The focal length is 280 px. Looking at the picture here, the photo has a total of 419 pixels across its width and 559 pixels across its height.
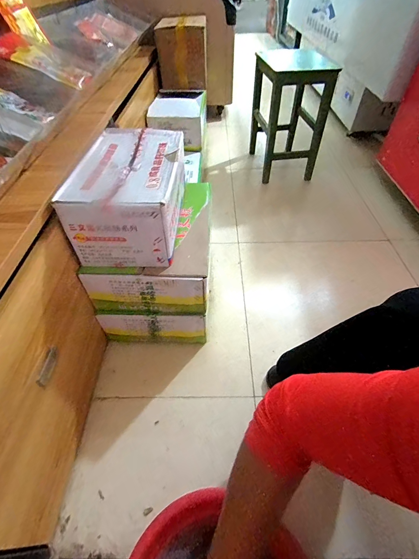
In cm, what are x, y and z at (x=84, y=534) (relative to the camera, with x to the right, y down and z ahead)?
(-24.9, 50.9, 55.4)

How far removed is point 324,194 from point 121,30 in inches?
43.20

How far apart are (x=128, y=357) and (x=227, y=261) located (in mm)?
480

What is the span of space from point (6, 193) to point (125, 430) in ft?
1.905

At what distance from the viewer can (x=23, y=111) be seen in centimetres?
58.6

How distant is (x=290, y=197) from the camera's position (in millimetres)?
1387

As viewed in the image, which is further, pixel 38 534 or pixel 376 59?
pixel 376 59

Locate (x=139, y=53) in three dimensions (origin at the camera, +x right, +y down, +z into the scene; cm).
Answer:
(-31.1, -100.2, 123.0)

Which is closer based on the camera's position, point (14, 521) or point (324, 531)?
point (14, 521)

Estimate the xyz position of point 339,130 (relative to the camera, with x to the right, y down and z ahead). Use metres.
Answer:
(0.787, -0.902, 1.676)

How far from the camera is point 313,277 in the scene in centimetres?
98.4

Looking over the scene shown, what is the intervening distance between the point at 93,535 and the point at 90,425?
8.09 inches

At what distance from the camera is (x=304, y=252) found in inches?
41.36

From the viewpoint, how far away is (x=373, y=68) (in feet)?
4.543

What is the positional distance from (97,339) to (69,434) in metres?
0.227

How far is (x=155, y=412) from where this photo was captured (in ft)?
2.281

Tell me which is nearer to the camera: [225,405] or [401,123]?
[225,405]

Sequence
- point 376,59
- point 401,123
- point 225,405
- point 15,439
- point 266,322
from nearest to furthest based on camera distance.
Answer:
point 15,439 → point 225,405 → point 266,322 → point 401,123 → point 376,59

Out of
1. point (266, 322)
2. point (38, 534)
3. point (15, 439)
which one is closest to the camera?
point (15, 439)

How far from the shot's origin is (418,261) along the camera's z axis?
3.157ft

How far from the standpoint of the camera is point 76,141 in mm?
727

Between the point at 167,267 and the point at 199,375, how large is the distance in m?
0.323

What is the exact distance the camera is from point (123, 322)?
756mm
